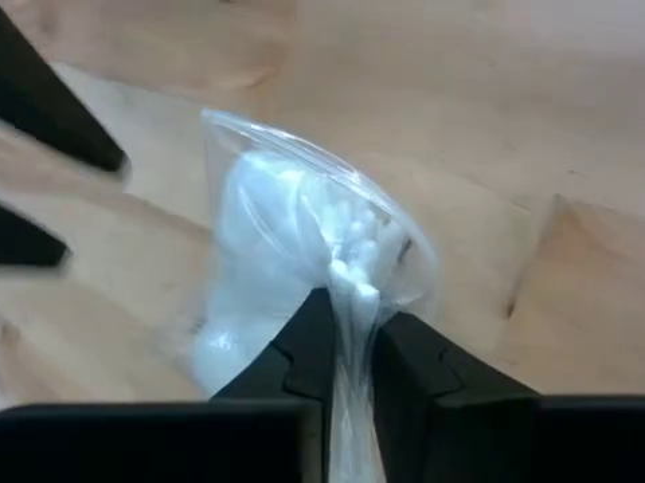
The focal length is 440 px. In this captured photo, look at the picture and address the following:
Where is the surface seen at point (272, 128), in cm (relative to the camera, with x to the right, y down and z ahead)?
(-1.7, -3.9, 14.9)

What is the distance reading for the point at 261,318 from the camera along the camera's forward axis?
5.35 inches

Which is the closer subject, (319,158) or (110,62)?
(319,158)

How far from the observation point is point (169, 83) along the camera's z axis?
174mm

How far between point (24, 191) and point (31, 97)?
0.158 meters

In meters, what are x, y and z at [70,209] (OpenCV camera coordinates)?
(-0.119, -0.015, 0.203)

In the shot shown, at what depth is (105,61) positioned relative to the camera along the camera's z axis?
0.194 metres

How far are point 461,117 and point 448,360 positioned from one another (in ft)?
0.250

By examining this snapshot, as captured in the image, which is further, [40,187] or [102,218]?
[40,187]

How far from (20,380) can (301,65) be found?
8.30 inches

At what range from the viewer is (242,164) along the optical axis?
144mm

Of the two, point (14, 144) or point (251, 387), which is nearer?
point (251, 387)

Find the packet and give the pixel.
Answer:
(356, 302)

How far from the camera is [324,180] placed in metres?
0.132

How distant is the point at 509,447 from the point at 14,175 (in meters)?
0.266

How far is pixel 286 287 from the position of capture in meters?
0.128

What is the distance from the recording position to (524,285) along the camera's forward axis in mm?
113

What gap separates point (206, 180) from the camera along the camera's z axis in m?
0.163
